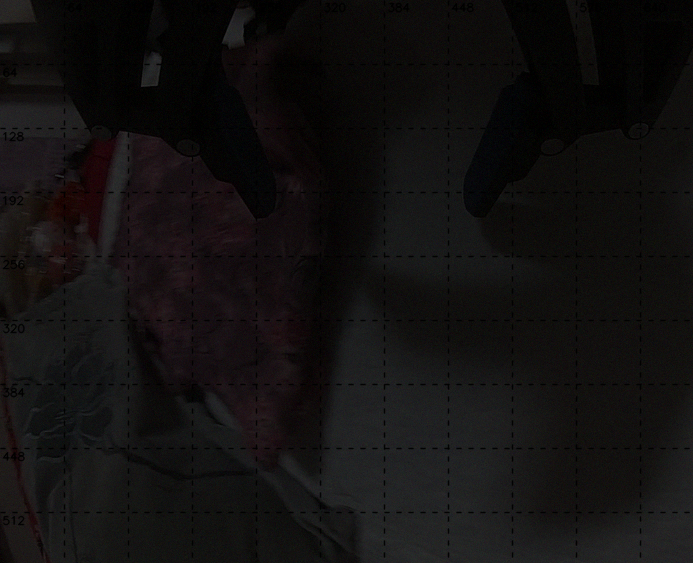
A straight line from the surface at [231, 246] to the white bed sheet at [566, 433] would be 20.0 centimeters long.
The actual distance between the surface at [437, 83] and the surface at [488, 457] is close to 16.1 centimeters.
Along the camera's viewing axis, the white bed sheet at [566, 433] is 9.2 centimeters out.
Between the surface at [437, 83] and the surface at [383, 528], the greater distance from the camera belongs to the surface at [383, 528].
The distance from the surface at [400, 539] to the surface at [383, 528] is 1.2 centimeters.
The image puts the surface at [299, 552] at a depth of 14.7 centimeters.
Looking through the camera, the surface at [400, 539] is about 13.9 centimeters away.
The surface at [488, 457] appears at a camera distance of 11.2 centimeters.
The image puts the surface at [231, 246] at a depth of 19.4 centimeters.
